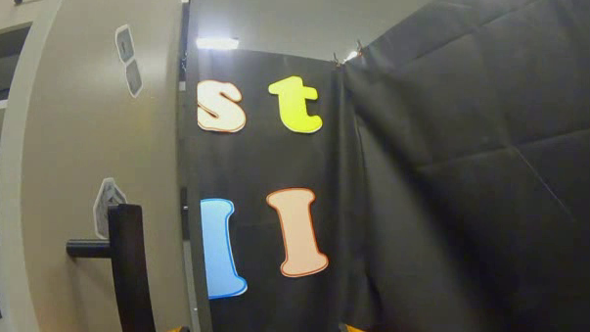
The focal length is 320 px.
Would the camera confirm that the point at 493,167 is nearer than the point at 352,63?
Yes

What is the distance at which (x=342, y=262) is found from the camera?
100.2 centimetres

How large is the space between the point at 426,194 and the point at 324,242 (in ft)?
1.221

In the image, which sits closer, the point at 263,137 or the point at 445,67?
the point at 445,67

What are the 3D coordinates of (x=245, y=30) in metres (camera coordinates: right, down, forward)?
(-0.200, -0.684, 1.243)

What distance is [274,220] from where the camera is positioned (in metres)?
0.915

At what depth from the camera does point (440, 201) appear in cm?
82.8

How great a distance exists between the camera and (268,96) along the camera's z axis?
3.574ft

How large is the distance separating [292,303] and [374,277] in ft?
1.022

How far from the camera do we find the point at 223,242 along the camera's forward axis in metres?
0.756

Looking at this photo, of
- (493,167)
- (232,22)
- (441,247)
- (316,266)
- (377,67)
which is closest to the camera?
(493,167)

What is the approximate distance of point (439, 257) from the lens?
805 millimetres

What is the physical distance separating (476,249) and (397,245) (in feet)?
0.948

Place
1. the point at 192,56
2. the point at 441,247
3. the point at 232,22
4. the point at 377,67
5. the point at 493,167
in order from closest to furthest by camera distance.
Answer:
1. the point at 192,56
2. the point at 493,167
3. the point at 441,247
4. the point at 377,67
5. the point at 232,22

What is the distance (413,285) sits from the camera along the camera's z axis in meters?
0.861

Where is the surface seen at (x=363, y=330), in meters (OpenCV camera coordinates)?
(0.260, 0.643, 0.932)

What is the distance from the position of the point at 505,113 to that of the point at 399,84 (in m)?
0.415

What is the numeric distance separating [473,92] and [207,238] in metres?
0.838

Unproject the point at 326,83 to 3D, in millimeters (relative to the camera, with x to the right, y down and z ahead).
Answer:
(136, -391, 1257)

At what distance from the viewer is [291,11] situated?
135.0 cm

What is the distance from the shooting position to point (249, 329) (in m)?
0.762

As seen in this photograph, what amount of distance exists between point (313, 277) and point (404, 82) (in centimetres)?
78.2
